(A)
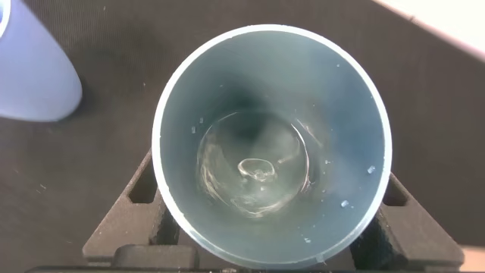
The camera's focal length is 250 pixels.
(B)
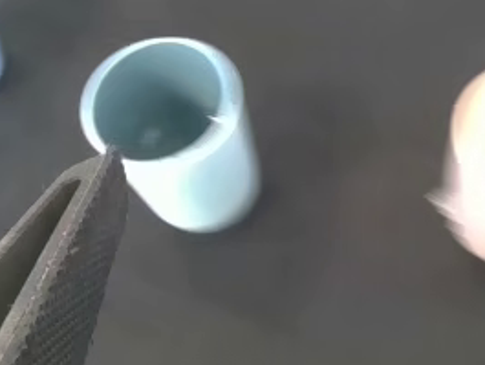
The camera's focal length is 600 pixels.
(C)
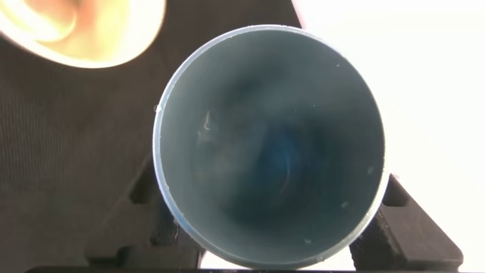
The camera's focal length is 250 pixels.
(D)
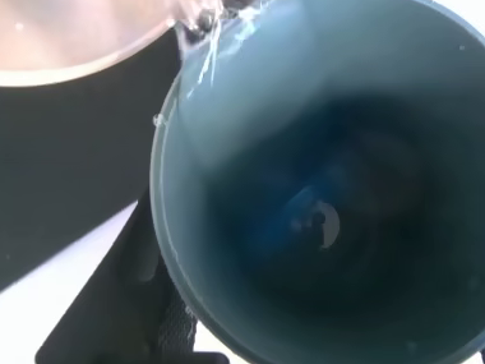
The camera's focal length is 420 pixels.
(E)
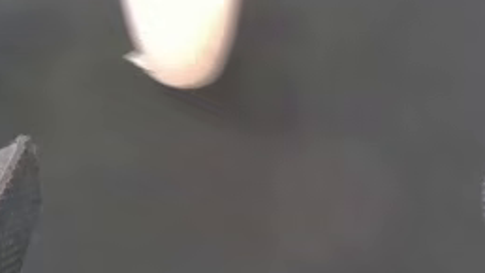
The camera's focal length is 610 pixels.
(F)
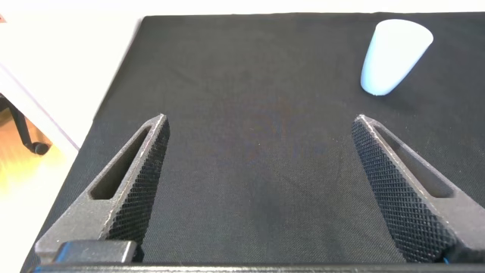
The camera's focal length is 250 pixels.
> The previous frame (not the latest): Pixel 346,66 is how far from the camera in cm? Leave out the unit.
46.0
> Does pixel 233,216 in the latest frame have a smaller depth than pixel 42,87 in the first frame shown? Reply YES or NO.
NO
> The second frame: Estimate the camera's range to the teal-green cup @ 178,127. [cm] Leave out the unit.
35.5
